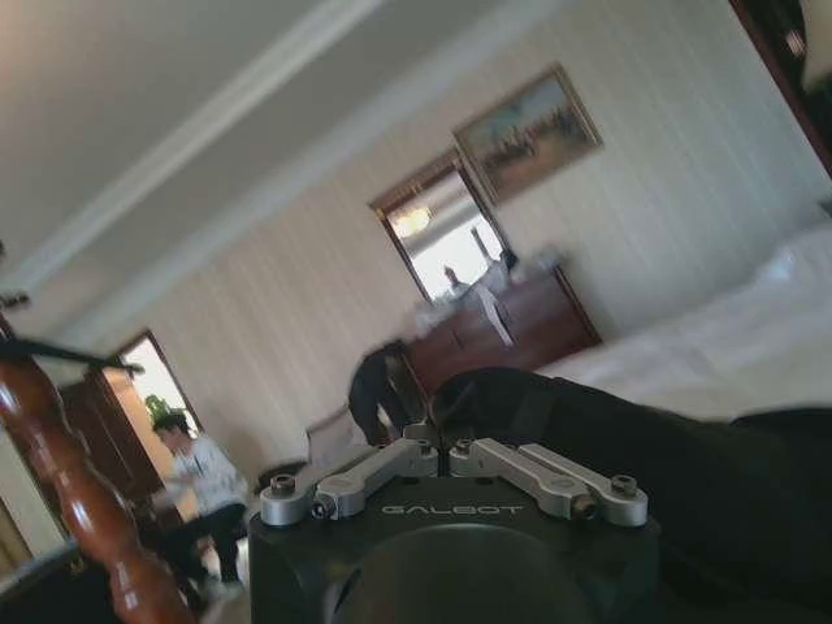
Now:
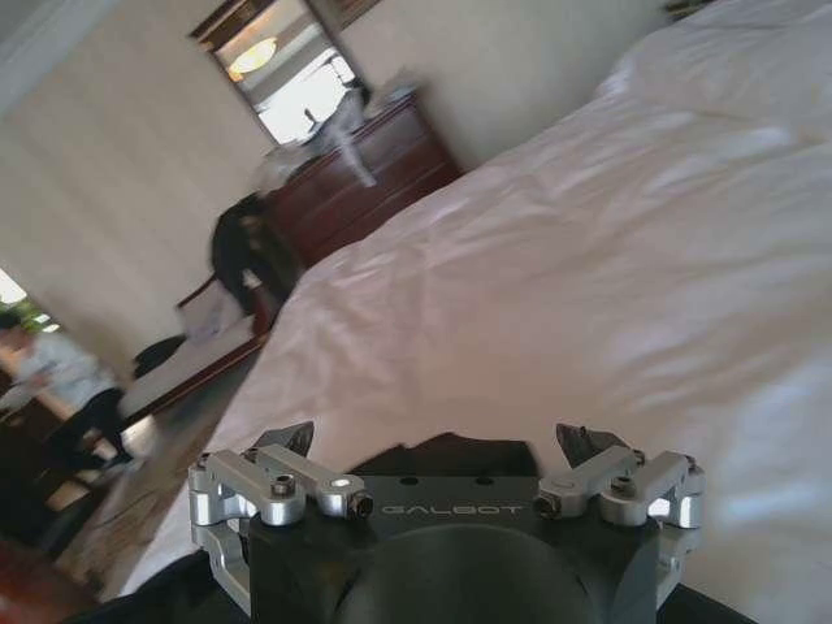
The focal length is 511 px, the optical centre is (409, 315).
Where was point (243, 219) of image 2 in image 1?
[386, 358]
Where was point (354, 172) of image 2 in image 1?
[493, 329]
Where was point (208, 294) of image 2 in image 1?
[338, 425]
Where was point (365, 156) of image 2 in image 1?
[506, 316]
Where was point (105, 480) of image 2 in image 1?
[206, 595]
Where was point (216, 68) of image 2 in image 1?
[384, 231]
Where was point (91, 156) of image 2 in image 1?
[270, 293]
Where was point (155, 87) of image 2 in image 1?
[333, 243]
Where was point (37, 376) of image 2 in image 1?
[179, 476]
